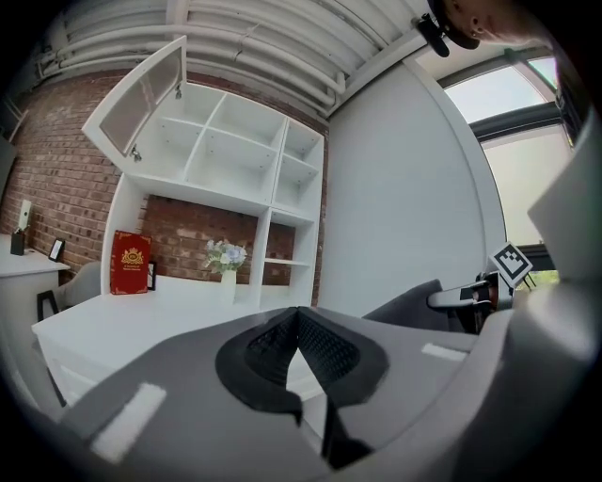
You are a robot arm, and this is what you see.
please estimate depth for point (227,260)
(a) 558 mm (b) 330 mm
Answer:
a
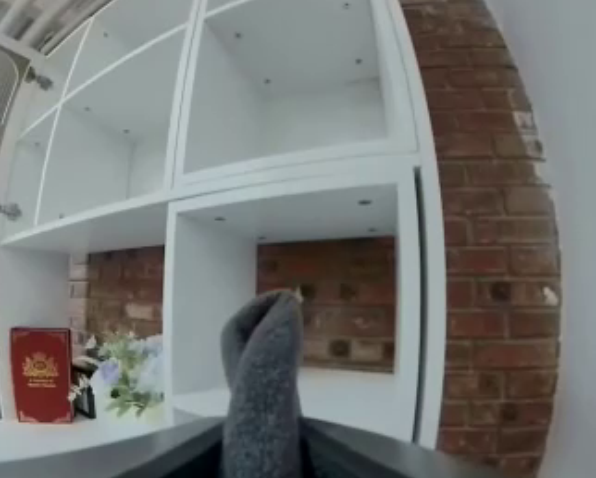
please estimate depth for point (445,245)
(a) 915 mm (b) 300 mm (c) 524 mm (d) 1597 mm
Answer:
c
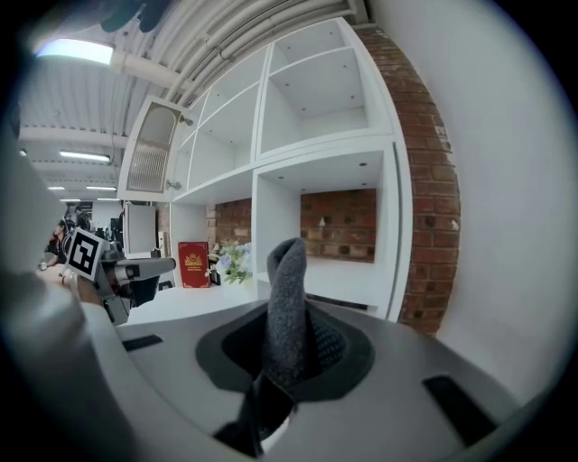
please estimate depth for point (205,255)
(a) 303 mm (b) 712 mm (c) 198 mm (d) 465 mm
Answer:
b
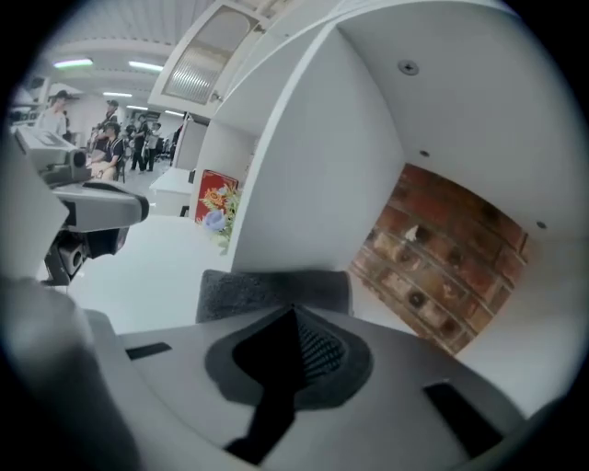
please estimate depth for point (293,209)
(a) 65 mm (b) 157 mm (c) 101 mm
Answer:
c
